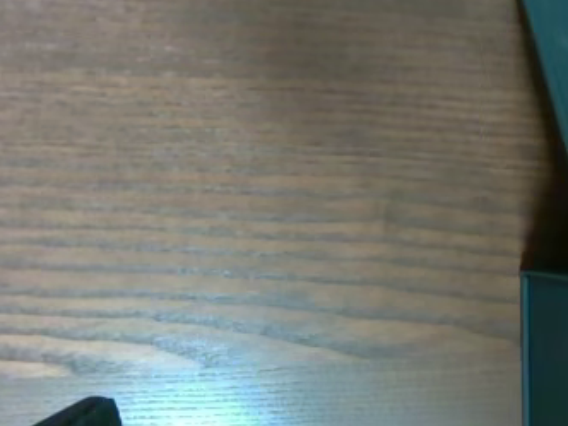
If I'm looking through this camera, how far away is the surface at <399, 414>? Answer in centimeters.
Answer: I'd estimate 27.5 centimeters.
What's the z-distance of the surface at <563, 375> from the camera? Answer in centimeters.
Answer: The depth is 23.3 centimeters.
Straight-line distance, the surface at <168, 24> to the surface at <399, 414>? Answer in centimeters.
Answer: Best guess: 22.5 centimeters.
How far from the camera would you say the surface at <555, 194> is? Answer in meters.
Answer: It's 0.276 meters away.
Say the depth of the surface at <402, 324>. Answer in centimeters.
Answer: 27.6 centimeters, roughly.
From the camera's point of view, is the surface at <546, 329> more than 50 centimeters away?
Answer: No.
